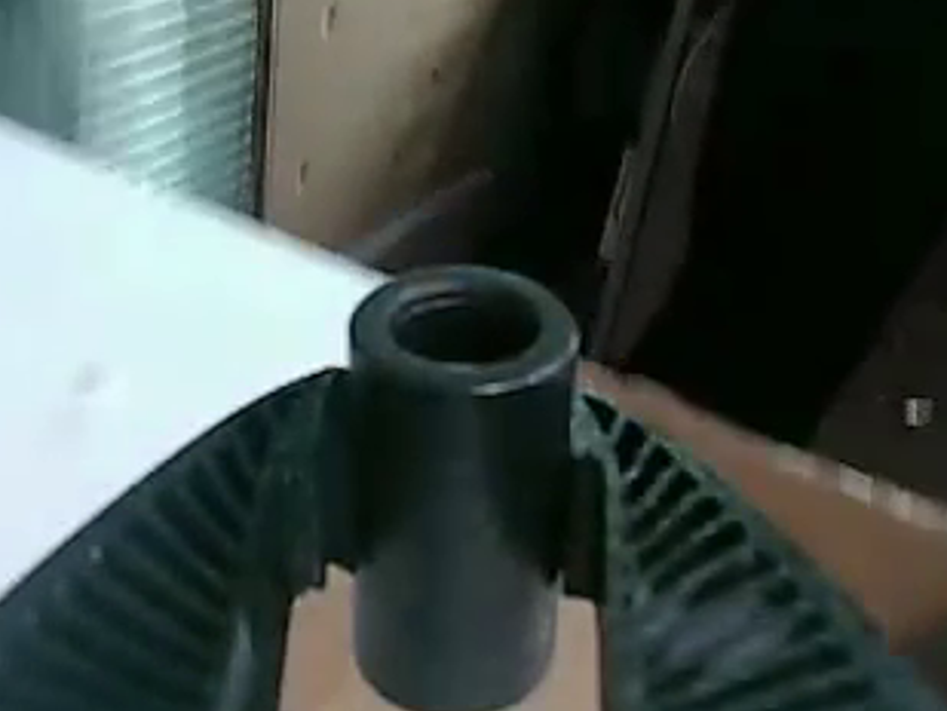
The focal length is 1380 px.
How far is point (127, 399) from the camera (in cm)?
43.0
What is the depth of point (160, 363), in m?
0.449
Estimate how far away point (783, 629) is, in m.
0.096
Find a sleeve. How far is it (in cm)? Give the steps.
Position in the image: (461, 507)
Edges: (357, 488), (575, 497)
Apparent size = √((575 - 357)² + (497 - 488)²) = 218 px
True size ≈ 2.0 cm
Distance = focal length · true size / apparent size = 1380 · 2.0 / 218 = 12.7 cm
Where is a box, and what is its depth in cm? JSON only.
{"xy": [933, 599], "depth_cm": 36.6}
